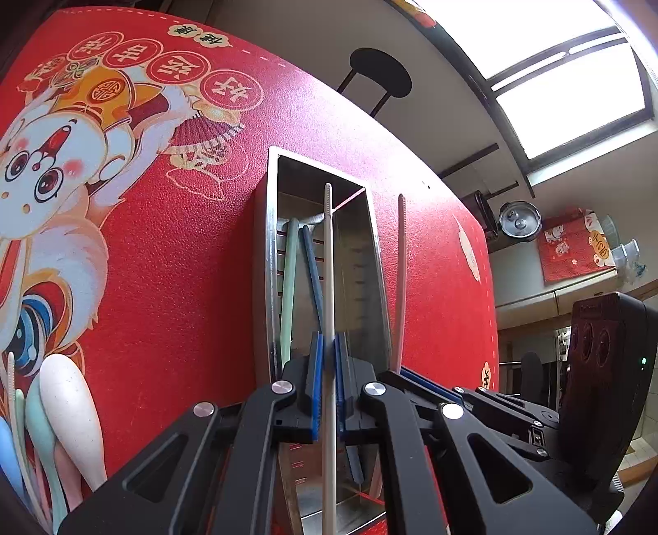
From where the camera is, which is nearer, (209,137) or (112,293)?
(112,293)

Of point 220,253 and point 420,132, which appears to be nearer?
point 220,253

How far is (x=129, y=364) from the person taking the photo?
10.5 centimetres

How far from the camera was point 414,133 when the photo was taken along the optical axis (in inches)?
41.29

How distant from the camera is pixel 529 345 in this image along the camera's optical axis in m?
2.465

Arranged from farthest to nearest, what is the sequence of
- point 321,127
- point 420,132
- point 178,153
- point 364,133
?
point 420,132 > point 364,133 > point 321,127 > point 178,153

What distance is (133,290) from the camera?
11.8 cm

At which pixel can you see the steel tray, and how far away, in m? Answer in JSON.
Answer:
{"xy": [269, 264], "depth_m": 0.135}

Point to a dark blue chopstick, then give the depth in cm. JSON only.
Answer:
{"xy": [313, 272], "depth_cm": 19.8}

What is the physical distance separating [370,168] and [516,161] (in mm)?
1321

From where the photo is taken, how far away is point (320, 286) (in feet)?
0.650

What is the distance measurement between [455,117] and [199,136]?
1195mm

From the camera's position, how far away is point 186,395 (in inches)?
4.77

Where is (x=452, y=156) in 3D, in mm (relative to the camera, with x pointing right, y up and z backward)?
(666, 625, -1124)

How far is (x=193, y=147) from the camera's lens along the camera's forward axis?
0.538ft

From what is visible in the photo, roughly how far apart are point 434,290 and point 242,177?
0.265 metres

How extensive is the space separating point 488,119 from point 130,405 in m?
1.416

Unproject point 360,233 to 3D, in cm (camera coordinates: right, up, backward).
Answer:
(2.7, 3.3, -20.8)

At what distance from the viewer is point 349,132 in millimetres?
300
